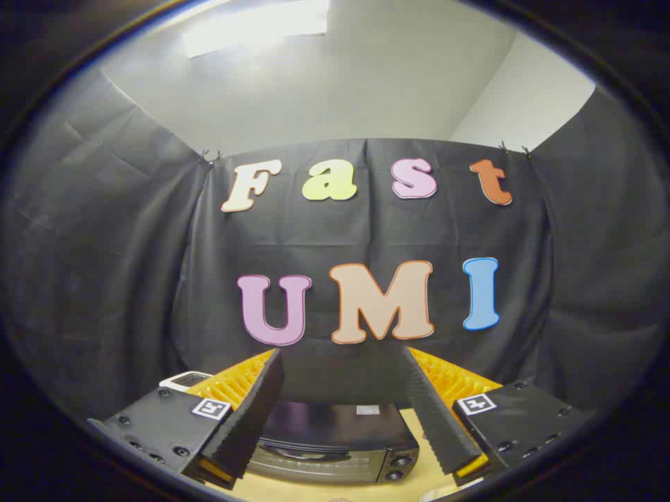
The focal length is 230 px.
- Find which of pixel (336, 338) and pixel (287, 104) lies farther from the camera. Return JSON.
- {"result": "pixel (287, 104)"}
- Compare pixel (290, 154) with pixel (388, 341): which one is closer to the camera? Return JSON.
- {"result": "pixel (388, 341)"}
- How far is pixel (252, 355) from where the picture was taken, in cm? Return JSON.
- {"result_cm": 70.6}
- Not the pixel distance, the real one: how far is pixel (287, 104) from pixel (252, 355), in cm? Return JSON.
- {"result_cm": 239.4}
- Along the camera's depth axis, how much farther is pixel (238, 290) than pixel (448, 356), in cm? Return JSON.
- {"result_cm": 14.8}
